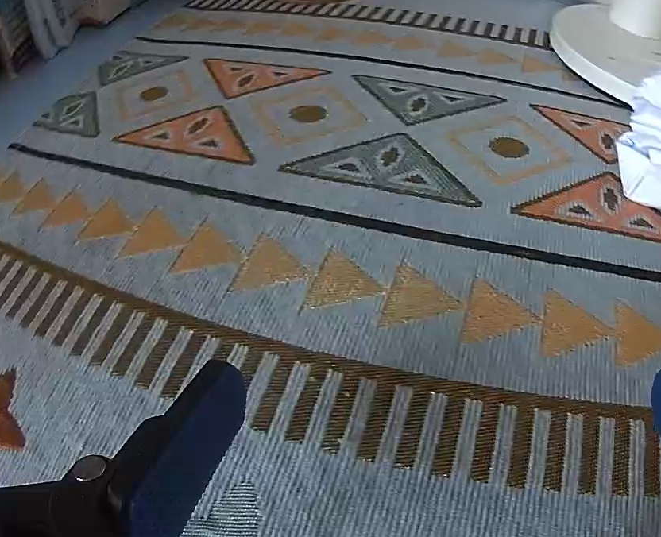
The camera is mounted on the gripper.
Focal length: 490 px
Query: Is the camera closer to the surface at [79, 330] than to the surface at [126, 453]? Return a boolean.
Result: false
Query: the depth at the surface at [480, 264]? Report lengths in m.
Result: 0.168 metres
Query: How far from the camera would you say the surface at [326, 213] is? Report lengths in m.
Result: 0.190 metres
